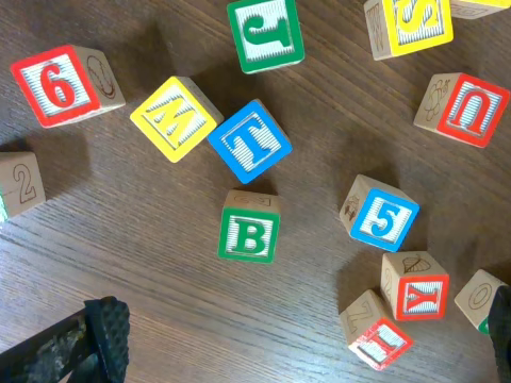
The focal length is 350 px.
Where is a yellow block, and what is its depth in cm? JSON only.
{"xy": [174, 118], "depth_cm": 16.3}
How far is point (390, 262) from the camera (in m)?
0.215
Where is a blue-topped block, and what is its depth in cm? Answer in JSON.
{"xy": [249, 142], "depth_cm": 16.9}
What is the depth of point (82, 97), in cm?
15.8
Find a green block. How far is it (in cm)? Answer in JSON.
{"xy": [263, 19], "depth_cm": 15.3}
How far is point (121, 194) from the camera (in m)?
0.203
